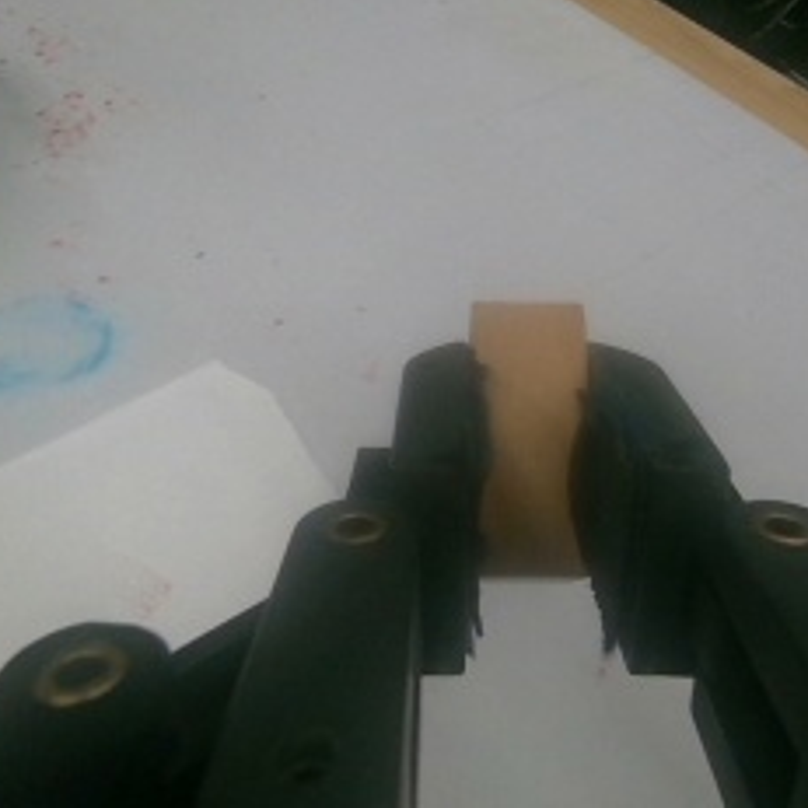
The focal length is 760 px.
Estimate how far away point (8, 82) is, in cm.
36.7
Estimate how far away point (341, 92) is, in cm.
40.1
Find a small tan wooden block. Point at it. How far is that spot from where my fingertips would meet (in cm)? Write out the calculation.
Where the fingertips would meet: pixel (524, 432), depth ≈ 11.2 cm
Small tan wooden block: pixel (529, 344), depth ≈ 10.2 cm
Ahead = object depth − fingertip depth = 10.2 − 11.2 = -1.0 cm
Right of the fingertips ≈ 0.0 cm
Down from the fingertips ≈ -1.2 cm
Total distance = √(ahead² + right² + down²) = √((-1.0)² + 0.0² + (-1.2)²) = 1.6 cm
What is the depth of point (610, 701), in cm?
22.5
